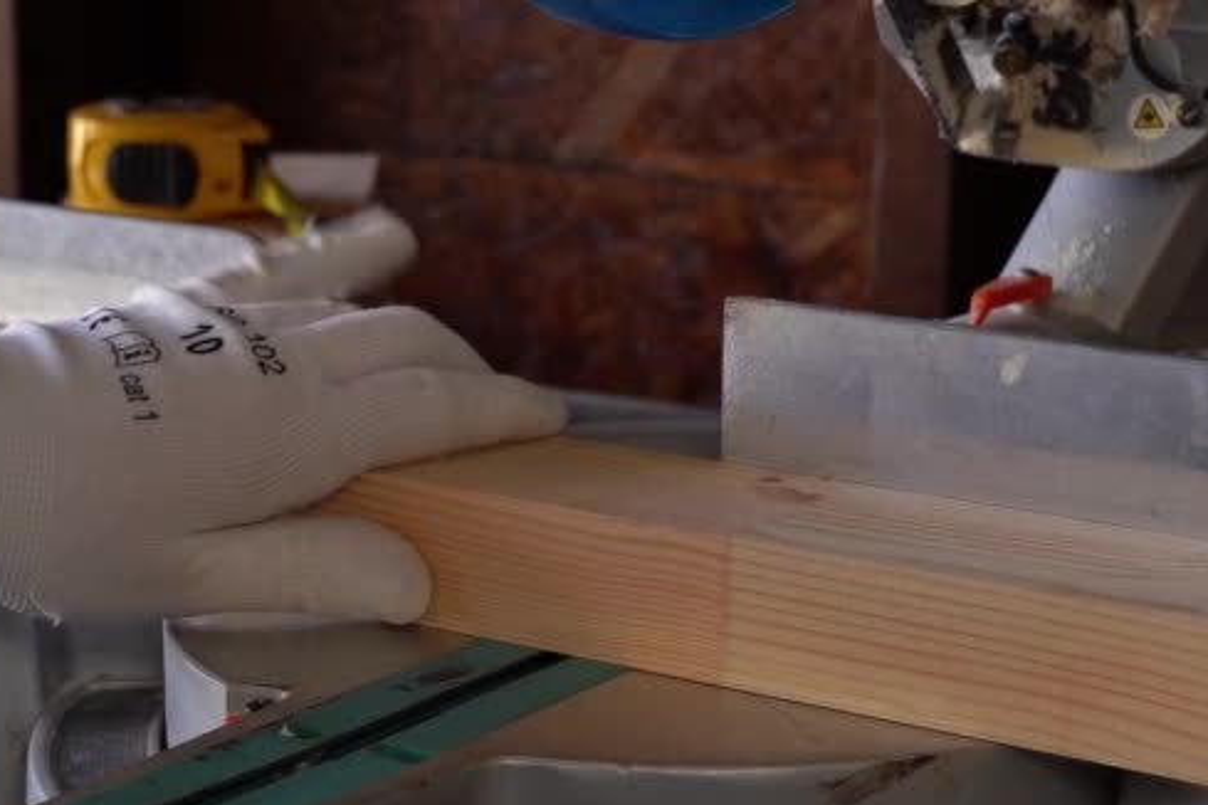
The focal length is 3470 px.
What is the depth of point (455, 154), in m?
1.290
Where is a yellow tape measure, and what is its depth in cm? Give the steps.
Pixel: (174, 161)
Edges: (67, 144), (310, 213)
Apparent size = √((310 − 67)² + (213 − 144)²) = 253 px
Real size ≈ 8.5 cm
Depth = focal length × real size ÷ apparent size = 3470 × 8.5 ÷ 253 = 116.6 cm
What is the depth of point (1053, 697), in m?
0.795
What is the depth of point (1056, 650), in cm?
79.3
